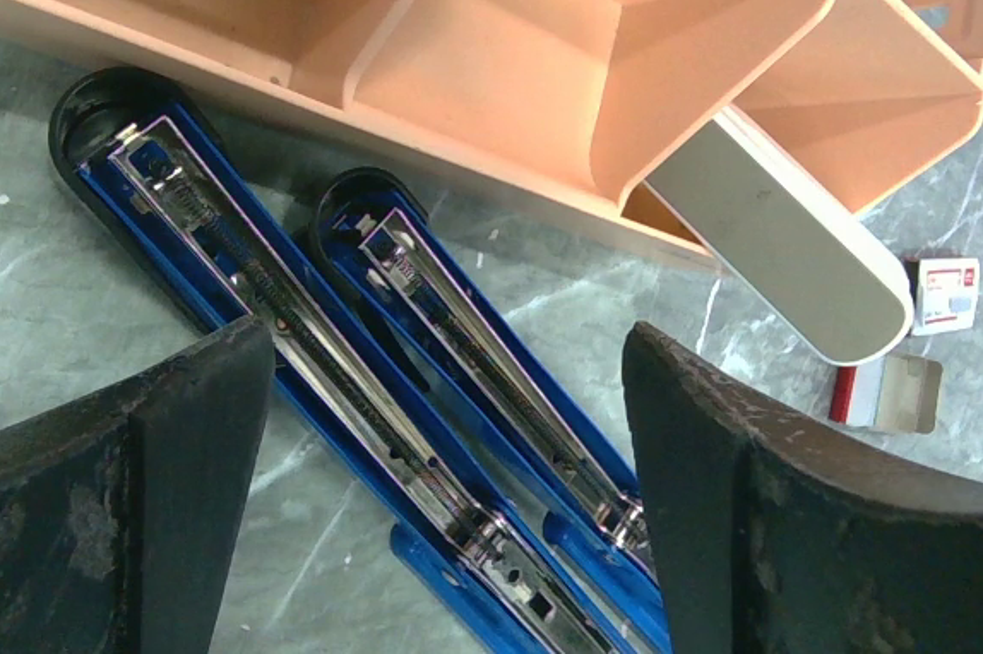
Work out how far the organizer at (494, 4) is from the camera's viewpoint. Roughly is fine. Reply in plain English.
18 centimetres.
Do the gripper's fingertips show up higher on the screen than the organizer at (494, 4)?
No.
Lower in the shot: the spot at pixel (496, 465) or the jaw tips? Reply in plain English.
The spot at pixel (496, 465) is lower in the shot.
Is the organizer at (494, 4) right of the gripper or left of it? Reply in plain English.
Right, as far as I can tell.
